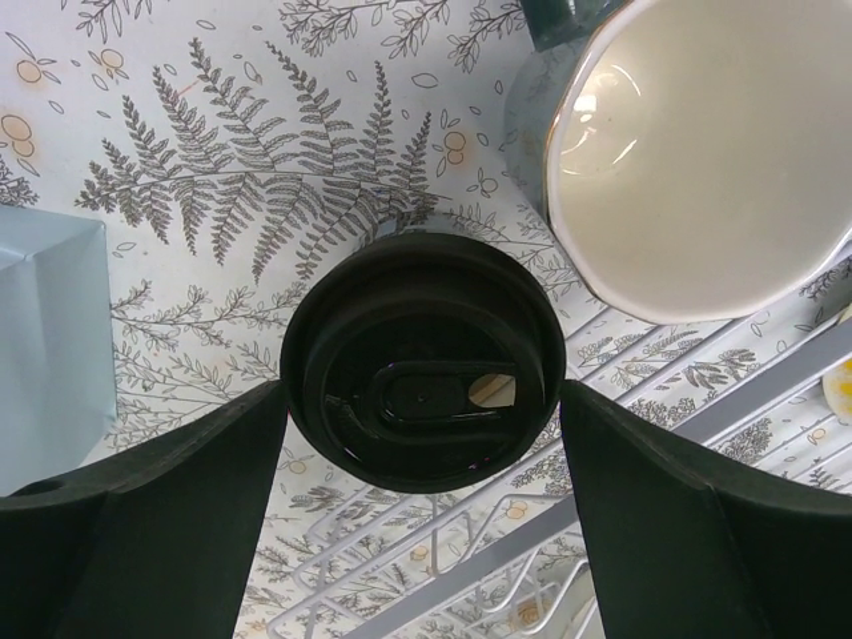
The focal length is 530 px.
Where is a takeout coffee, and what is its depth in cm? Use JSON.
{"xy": [425, 320], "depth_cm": 14.3}
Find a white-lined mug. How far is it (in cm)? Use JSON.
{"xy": [707, 147], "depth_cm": 16.6}
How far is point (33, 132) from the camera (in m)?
0.215
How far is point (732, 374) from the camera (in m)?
0.280
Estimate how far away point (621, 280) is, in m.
0.139
